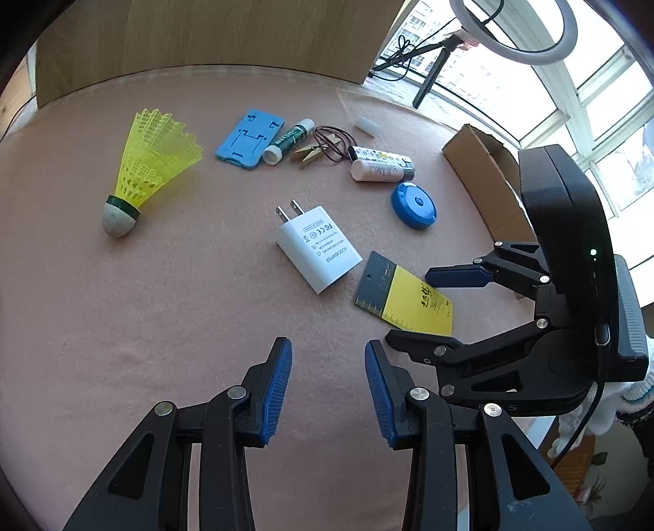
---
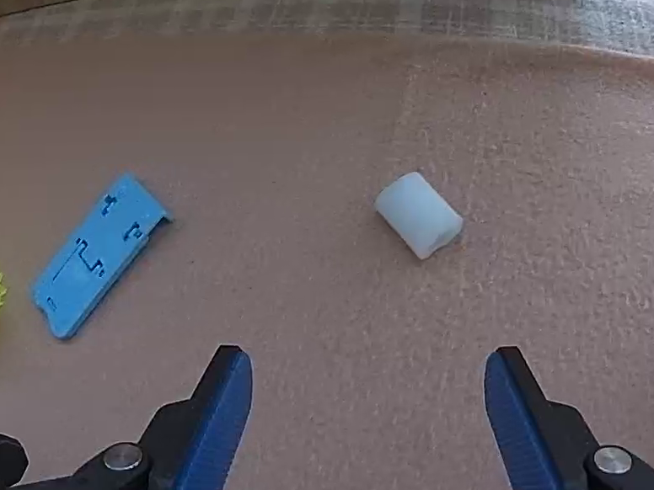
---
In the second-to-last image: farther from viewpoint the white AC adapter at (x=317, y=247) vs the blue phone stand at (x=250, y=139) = blue phone stand
